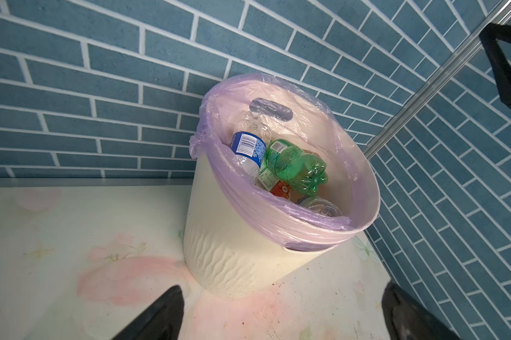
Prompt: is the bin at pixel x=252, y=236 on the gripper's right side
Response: no

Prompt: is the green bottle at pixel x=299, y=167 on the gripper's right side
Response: yes

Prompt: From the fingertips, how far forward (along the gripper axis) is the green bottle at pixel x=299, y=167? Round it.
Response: approx. 25 cm

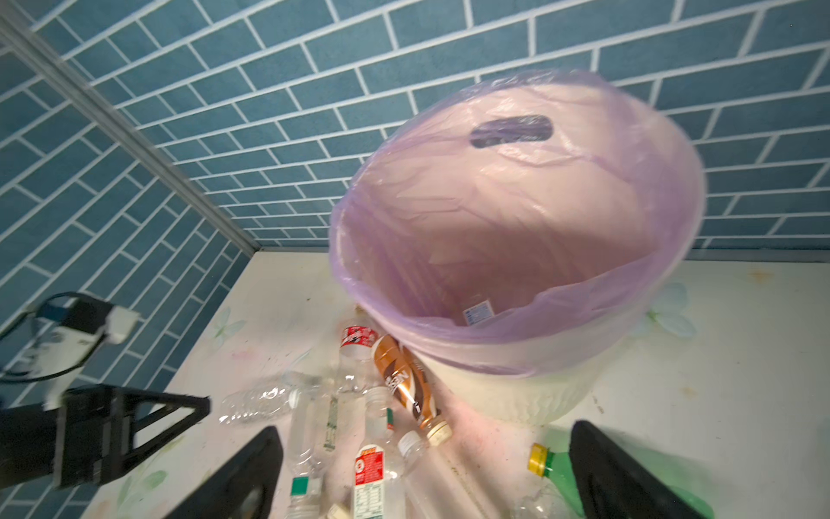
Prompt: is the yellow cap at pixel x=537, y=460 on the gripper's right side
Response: yes

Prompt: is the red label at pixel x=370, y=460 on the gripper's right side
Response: no

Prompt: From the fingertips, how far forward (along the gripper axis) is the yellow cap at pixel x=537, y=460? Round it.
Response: approx. 14 cm

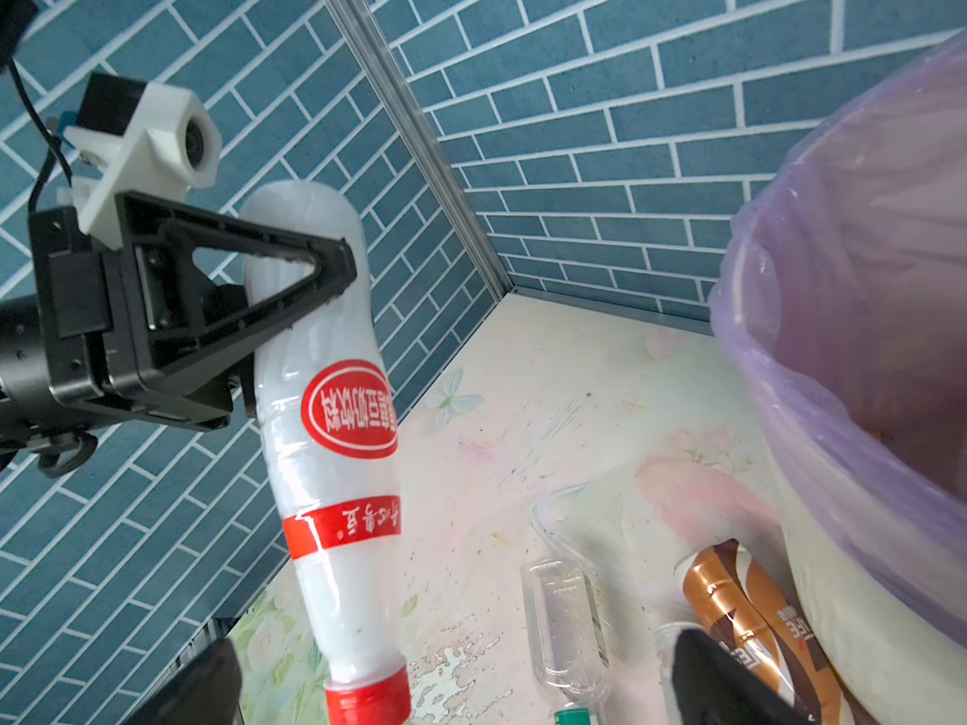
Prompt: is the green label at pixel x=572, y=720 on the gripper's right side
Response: yes

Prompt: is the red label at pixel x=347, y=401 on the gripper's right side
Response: no

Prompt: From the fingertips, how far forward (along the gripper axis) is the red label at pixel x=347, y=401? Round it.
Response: approx. 8 cm

